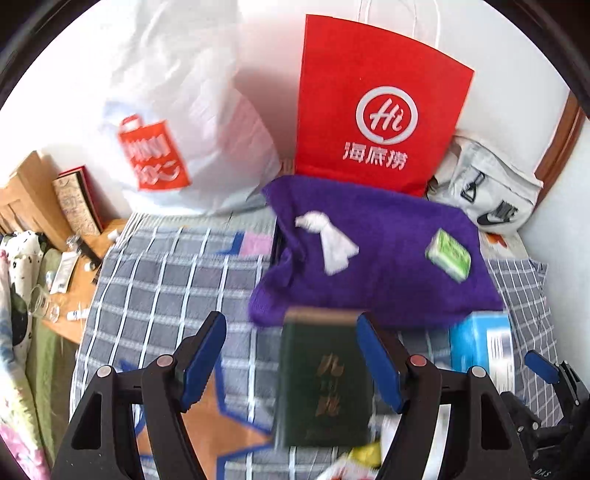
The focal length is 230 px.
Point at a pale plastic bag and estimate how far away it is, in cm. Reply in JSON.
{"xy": [191, 147], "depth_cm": 19.0}
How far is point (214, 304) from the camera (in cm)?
24.7
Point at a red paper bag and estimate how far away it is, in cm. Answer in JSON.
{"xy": [382, 99], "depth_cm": 21.2}
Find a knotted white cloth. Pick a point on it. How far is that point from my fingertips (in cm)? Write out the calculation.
Where the fingertips would meet: pixel (291, 315), depth ≈ 13.1 cm
Knotted white cloth: pixel (339, 247), depth ≈ 28.6 cm
Forward = object depth - fingertip depth = 28.6 - 13.1 = 15.5 cm
Right of the fingertips ≈ 6.1 cm
Down from the fingertips ≈ -4.6 cm
Straight-line distance = √(forward² + right² + down²) = √(15.5² + 6.1² + (-4.6)²) = 17.3 cm
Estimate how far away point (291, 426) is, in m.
0.136
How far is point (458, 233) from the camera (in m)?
0.316
